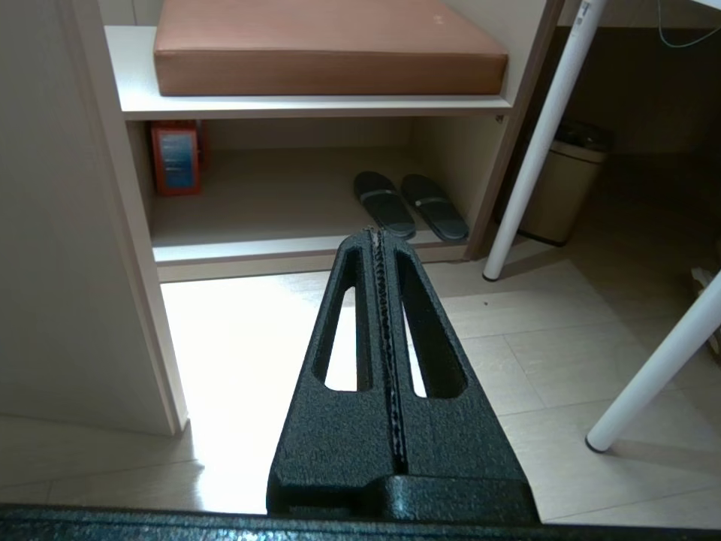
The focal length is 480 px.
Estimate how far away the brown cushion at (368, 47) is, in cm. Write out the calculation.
True span ≈ 68.5 cm
Endpoints: (155, 47), (502, 47)
Span in the image = 502 - 155 = 347 px
Depth = focal length × true span / span in the image = 480 × 68.5 / 347 = 94.8 cm
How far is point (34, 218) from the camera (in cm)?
54.5
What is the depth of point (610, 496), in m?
0.829
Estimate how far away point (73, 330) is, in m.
0.671
